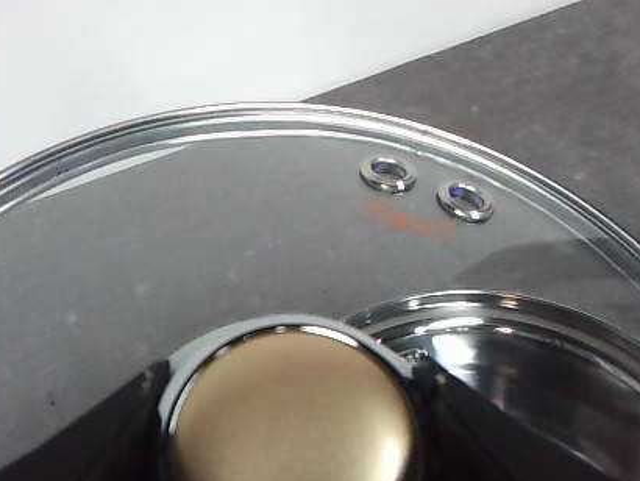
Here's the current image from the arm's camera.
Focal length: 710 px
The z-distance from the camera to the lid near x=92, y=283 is 17.0 cm.
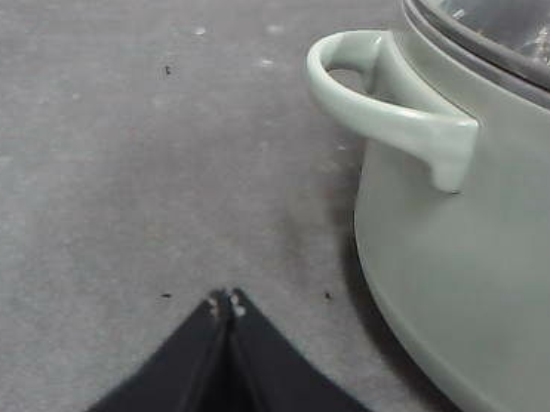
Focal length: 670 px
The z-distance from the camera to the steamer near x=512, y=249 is 20.0 cm.
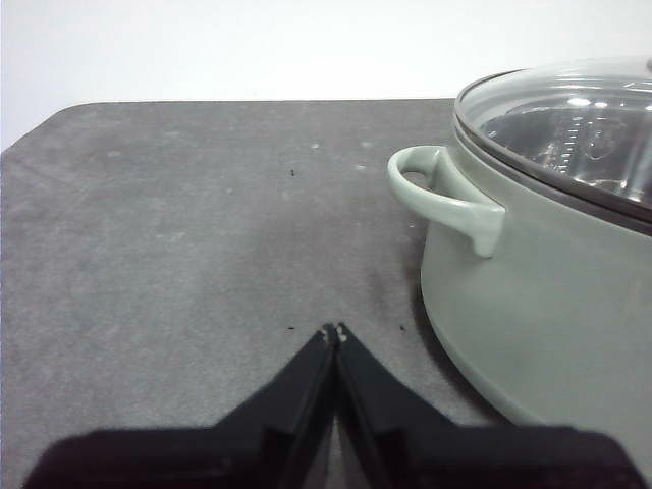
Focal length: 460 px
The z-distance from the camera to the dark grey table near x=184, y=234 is 40.0 cm.
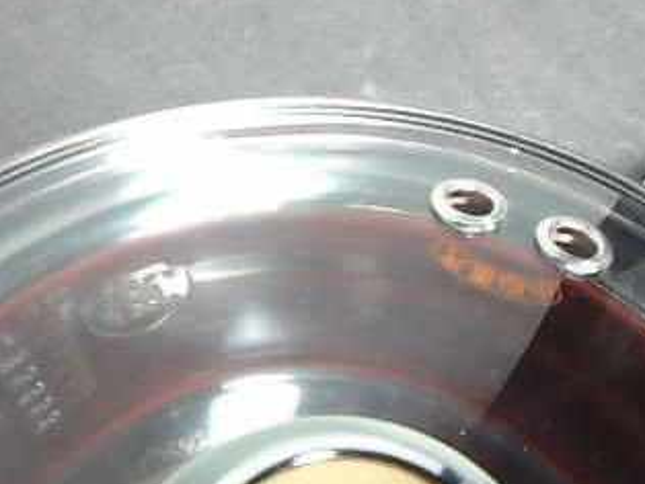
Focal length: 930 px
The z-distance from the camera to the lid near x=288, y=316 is 20.8 cm.
